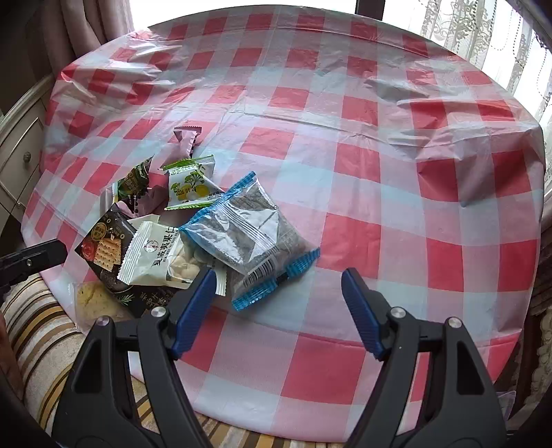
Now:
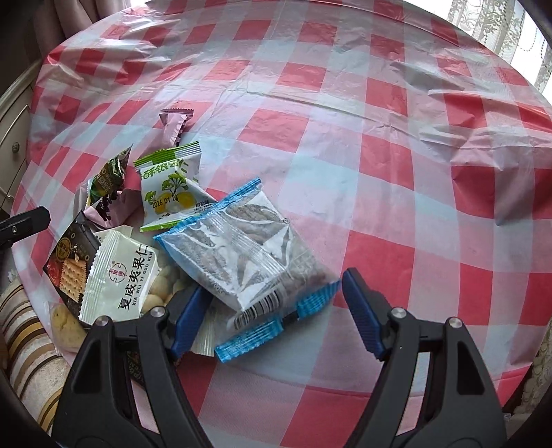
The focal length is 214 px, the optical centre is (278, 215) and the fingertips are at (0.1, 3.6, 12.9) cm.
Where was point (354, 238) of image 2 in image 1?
[330, 218]
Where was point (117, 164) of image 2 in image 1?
[143, 169]
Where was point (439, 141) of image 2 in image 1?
[405, 143]
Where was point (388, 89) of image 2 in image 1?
[361, 104]
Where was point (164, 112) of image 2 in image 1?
[178, 130]
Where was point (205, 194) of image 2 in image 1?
[216, 187]
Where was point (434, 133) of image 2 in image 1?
[401, 137]
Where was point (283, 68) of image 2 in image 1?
[273, 92]
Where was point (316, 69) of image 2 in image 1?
[300, 91]
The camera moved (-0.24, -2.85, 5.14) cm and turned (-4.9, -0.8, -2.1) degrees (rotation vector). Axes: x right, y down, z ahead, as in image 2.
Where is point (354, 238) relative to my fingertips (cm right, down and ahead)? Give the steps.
Match in image 1: (330, 218)
Lens distortion: small
Without the rotation = (330, 218) rotated by (4.9, 0.8, 2.1) degrees = (333, 202)
Parallax in y = 202 - 238 = -36 px
Pixels from centre = 202 - 215 = -13 px
Depth = (focal length * move down - pixels from centre * move ahead) / parallax = (214 * (-2.85) - (-13) * 5.14) / (-36) = (-609.9 - (-66.82)) / (-36) = -543.08 / (-36) = 15.1 cm
Right of the camera ≈ 5.6 cm
Down from the camera ≈ 1.7 cm
From the fingertips = (right, down, depth) - fingertips = (5.6, 1.7, 15.1) - (0.1, 3.6, 12.9) = (5.5, -1.9, 2.2) cm
Between the fingers? no
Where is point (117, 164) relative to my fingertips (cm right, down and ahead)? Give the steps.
Match in image 1: (143, 169)
Lens distortion: too large to triangulate
Depth ≈ 15.0 cm
Right of the camera ≈ -14.8 cm
Down from the camera ≈ -4.7 cm
From the fingertips = (right, down, depth) - fingertips = (-14.8, -4.7, 15.0) - (0.1, 3.6, 12.9) = (-14.9, -8.3, 2.1) cm
Between the fingers? no
